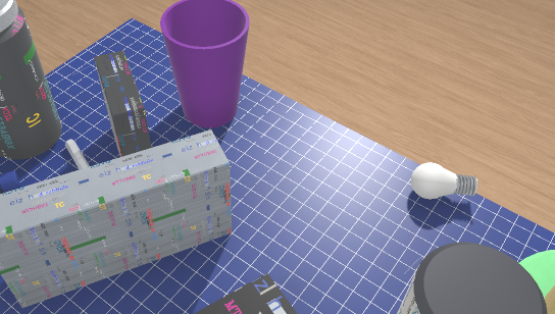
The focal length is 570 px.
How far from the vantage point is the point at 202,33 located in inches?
20.31

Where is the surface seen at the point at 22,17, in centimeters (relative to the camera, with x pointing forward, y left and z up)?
(42.4, 19.3, 10.5)

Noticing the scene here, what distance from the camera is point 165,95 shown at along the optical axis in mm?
557

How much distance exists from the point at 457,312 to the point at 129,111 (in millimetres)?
265

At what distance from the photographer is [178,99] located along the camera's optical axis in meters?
0.55

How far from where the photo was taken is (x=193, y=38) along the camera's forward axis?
51.6cm

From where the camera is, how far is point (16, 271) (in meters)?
0.37

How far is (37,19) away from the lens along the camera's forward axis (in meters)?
1.90

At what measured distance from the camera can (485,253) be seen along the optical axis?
0.31 meters

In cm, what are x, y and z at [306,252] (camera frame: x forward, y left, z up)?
(44.8, -2.2, -7.4)

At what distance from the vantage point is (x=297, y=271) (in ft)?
1.43

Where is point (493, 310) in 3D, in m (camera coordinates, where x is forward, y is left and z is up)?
(0.290, -0.107, -0.076)

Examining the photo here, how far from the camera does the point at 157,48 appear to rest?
604mm
